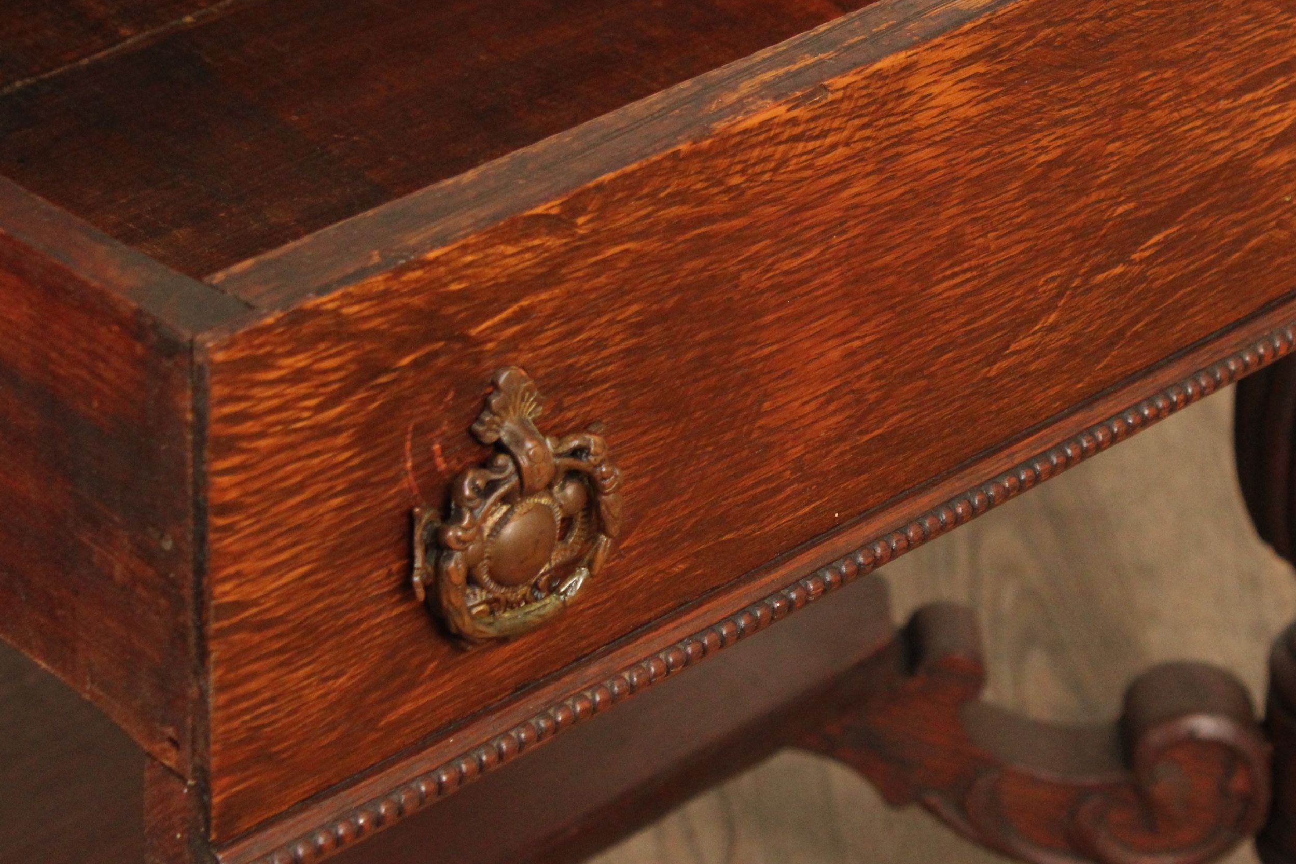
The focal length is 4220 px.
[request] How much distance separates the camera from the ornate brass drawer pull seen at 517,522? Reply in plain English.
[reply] Its depth is about 1090 millimetres.
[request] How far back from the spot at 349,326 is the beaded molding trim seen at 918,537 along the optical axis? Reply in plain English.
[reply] 195 millimetres, approximately.
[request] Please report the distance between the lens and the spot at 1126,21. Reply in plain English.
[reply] That's 1188 millimetres.
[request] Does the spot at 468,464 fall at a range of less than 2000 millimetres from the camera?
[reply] Yes.
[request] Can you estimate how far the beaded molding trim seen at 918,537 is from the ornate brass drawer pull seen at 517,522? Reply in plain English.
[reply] Somewhere around 173 millimetres.
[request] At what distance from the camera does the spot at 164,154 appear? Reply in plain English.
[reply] 1253 millimetres.
